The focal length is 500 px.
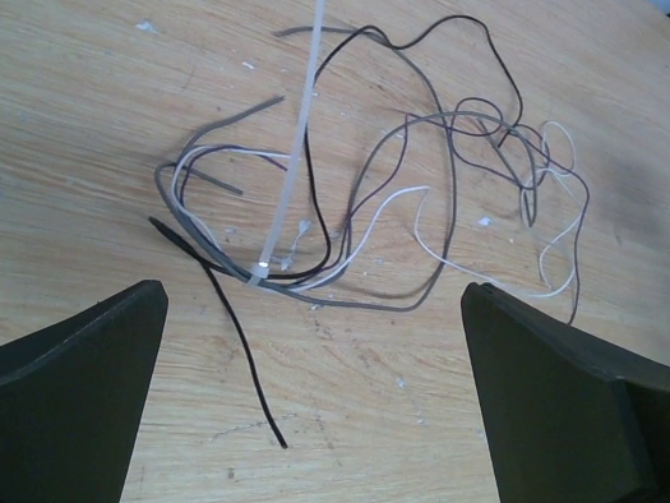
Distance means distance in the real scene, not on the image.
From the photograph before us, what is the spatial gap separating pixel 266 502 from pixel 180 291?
0.398 ft

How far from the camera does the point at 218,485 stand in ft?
0.84

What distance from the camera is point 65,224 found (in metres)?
0.24

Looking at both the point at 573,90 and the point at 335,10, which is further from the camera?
the point at 573,90

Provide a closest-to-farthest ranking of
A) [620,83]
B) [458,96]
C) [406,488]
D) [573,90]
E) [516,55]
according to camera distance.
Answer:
[406,488]
[458,96]
[516,55]
[573,90]
[620,83]

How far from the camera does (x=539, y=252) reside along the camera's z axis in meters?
0.47

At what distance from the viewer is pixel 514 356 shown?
0.363 ft

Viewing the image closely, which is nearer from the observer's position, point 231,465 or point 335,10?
point 231,465

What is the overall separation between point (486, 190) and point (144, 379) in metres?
0.37

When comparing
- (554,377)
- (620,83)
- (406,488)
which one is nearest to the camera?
(554,377)

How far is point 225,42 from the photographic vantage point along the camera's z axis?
315 mm

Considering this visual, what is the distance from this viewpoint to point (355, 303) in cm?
33.1

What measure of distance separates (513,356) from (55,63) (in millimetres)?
262

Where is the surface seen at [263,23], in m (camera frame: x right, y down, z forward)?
(-0.049, -0.157, 0.337)

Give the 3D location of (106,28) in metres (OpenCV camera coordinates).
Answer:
(-0.129, -0.126, 0.270)

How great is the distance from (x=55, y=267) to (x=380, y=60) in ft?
0.94

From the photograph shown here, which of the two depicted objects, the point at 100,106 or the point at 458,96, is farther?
the point at 458,96

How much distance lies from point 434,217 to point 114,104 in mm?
243

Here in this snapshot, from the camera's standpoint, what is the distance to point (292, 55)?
1.135 feet

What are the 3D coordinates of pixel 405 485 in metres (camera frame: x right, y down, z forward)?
(0.044, 0.149, 0.323)

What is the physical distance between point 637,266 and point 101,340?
603 millimetres

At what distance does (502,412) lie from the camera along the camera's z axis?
11.9 cm

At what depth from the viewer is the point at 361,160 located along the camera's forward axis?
362mm
